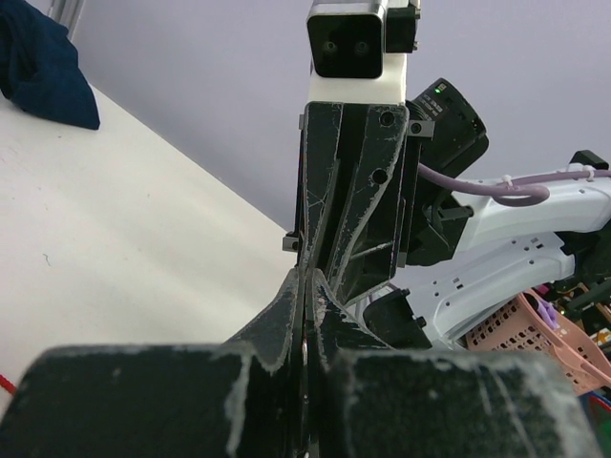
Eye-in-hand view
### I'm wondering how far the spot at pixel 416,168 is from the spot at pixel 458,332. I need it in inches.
13.2 in

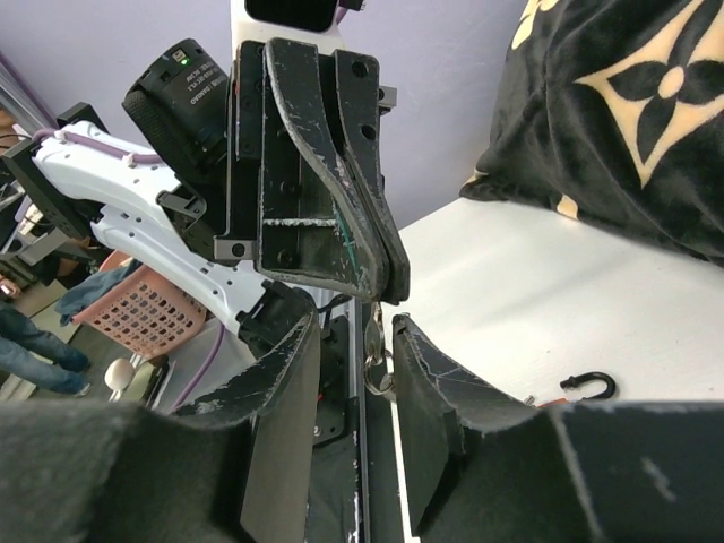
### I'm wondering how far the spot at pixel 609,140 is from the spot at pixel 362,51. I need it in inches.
14.9 in

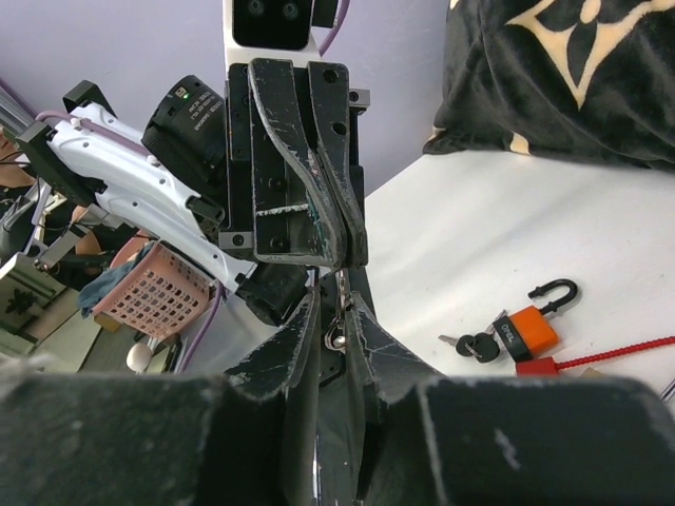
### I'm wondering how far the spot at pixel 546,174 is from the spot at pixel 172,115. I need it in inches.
17.1 in

